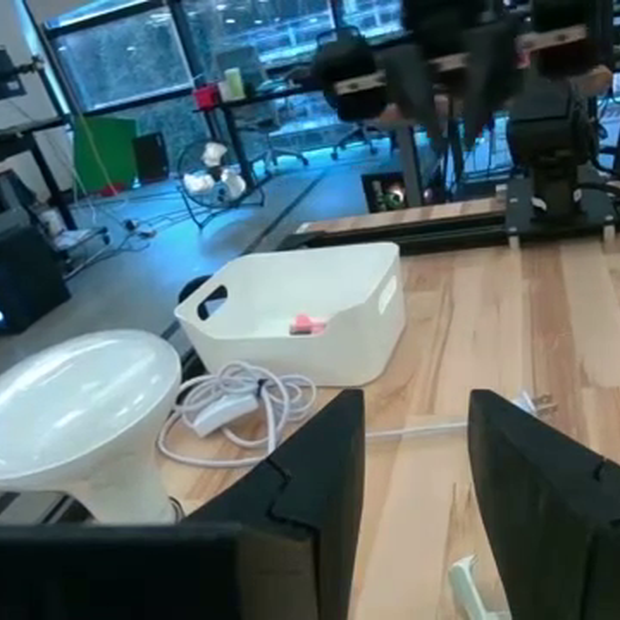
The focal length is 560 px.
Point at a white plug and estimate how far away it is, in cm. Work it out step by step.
Position in the image: (236, 405)
Edges: (192, 427), (254, 395)
Size in the image = √((254 - 192)² + (427 - 395)²) = 70 px
Physical size ≈ 6.0 cm
Depth = focal length · physical size / size in the image = 560 · 6.0 / 70 = 48.0 cm
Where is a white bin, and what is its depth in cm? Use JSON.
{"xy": [336, 285], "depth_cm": 58.6}
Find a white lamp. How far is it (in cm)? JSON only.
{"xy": [57, 431], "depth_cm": 21.5}
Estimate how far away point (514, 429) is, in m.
0.086
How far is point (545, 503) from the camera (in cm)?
7.2
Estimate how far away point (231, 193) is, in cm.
406.0
